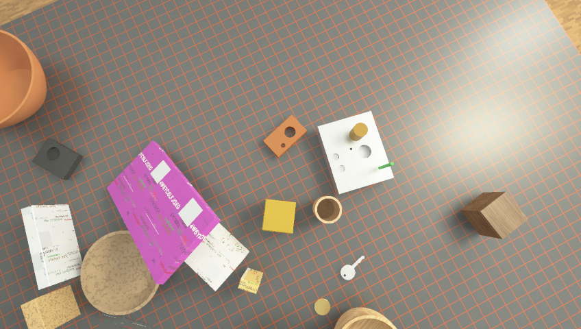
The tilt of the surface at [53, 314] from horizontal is 90 degrees.
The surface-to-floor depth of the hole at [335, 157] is 6mm.
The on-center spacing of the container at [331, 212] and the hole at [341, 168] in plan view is 69mm.
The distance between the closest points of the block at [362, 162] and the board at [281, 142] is 16mm.
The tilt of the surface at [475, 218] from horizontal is 90 degrees.
